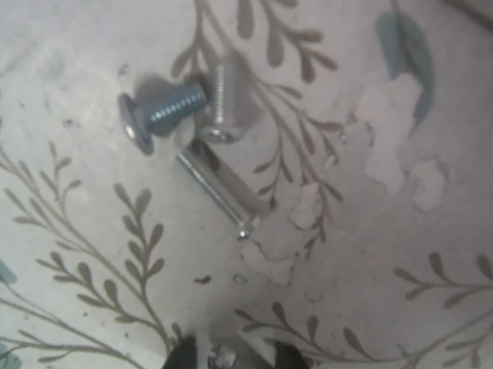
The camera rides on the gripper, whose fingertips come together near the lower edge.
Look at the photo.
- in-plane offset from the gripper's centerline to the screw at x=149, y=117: left by 17 millimeters and up by 69 millimeters
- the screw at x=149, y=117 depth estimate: 64 millimeters
